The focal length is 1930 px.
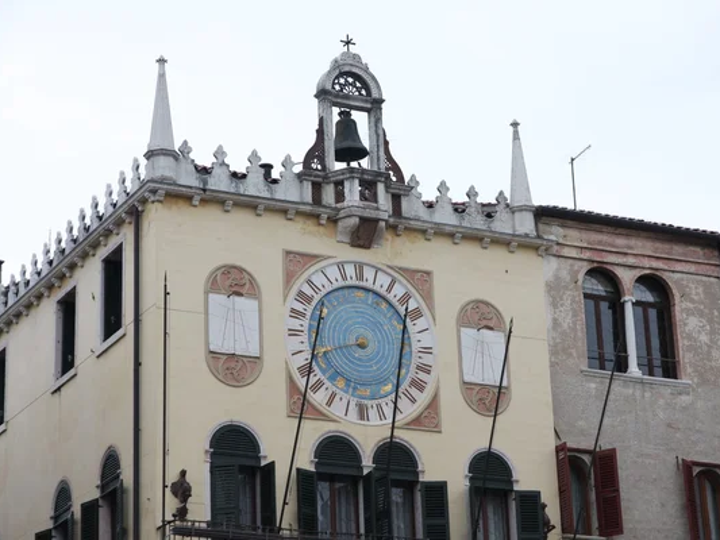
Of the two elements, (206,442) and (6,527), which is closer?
(206,442)

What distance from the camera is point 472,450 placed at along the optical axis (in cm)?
3330

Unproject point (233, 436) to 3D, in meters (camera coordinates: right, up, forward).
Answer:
(-2.05, -2.69, 31.20)

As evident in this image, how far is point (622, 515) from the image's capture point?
112ft

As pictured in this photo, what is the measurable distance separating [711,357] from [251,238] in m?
9.48

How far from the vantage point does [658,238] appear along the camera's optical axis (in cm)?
3655

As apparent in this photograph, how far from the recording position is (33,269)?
1445 inches

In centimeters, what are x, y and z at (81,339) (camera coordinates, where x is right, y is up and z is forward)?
(-494, -123, 3435)

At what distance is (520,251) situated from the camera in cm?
3520

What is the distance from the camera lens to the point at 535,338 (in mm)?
34757

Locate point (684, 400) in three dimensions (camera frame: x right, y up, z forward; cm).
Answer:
(599, -241, 3567)

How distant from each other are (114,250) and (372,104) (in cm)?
533

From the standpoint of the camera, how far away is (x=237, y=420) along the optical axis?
3130 cm

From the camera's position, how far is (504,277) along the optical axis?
114 ft

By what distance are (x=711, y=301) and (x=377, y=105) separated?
7602 mm

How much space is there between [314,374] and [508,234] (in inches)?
194

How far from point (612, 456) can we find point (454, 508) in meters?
3.25

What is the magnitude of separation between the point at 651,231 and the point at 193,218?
9.31 meters

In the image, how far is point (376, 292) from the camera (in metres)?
33.5
